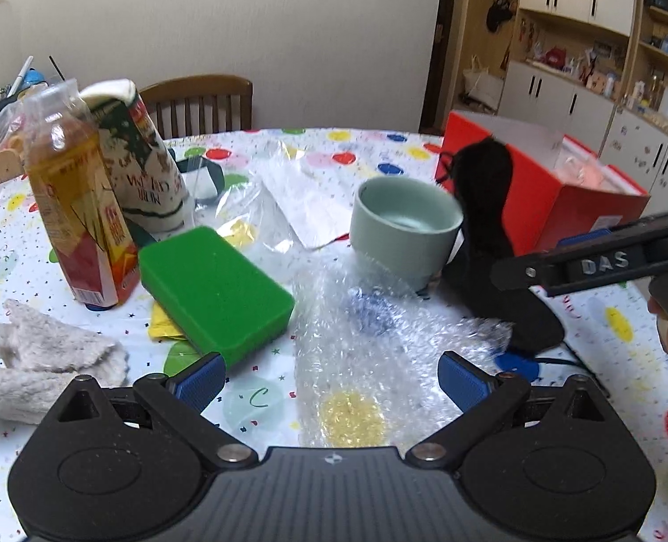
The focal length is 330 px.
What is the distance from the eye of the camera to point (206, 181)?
336mm

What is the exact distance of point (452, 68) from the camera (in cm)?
241.7

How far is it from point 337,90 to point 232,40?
0.429 metres

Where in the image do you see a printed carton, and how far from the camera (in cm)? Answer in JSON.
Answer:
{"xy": [141, 157], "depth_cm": 24.0}

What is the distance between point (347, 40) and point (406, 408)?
119.6cm

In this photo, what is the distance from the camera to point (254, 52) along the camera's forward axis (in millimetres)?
922

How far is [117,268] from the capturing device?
224 millimetres

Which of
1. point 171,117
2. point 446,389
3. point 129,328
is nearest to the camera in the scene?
point 446,389

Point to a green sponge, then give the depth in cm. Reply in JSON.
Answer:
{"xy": [215, 285], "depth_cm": 20.9}

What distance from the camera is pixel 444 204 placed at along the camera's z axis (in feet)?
0.861

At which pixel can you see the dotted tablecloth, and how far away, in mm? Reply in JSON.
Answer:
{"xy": [610, 334], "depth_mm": 244}

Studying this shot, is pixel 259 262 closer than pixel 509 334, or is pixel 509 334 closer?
pixel 509 334

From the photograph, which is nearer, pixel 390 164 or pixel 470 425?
pixel 470 425

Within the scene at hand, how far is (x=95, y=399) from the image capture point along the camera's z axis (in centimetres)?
6.5

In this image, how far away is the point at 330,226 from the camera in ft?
1.088

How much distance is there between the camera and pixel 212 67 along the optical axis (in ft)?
3.007

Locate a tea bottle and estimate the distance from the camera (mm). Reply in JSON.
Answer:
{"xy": [73, 201], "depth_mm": 171}

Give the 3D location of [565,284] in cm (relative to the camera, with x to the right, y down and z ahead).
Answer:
(11.3, 0.6, 13.4)

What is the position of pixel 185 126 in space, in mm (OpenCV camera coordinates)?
(-524, -514, 1013)

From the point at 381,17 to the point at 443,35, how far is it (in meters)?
1.954

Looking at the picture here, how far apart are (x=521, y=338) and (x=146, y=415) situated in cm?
25.2
